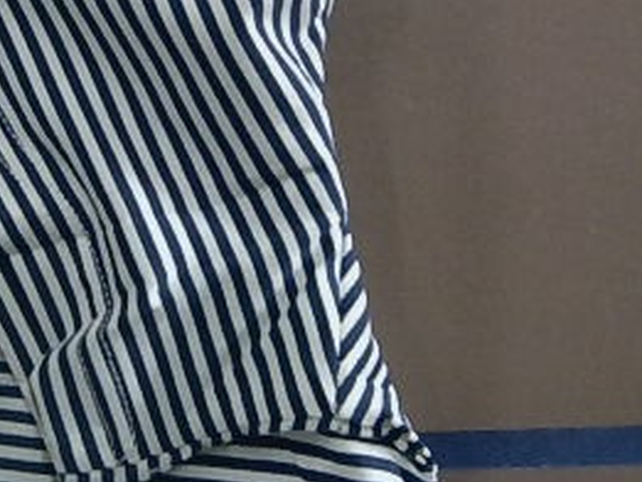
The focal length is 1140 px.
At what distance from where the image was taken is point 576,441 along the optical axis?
0.985 feet

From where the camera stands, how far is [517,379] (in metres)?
0.300

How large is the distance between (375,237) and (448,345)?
0.109 ft

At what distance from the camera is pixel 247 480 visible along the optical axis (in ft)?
0.942

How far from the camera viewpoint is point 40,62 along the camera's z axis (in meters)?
0.293

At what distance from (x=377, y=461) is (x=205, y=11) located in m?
0.118

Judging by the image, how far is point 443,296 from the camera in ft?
0.988

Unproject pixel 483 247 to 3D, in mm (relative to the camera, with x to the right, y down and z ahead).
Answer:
(41, 1, 302)

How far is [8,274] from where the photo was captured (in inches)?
11.39

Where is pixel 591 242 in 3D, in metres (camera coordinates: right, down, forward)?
(0.068, 0.000, 0.302)

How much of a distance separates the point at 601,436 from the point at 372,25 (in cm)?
11.9

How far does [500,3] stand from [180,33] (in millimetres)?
85

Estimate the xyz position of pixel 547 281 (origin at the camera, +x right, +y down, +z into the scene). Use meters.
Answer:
(0.057, 0.010, 0.302)

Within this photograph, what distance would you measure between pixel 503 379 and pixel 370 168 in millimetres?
63

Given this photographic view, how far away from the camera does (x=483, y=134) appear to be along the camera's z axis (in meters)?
0.303

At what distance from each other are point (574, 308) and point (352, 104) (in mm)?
76

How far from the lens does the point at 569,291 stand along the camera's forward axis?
302 millimetres

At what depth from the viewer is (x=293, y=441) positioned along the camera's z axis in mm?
285
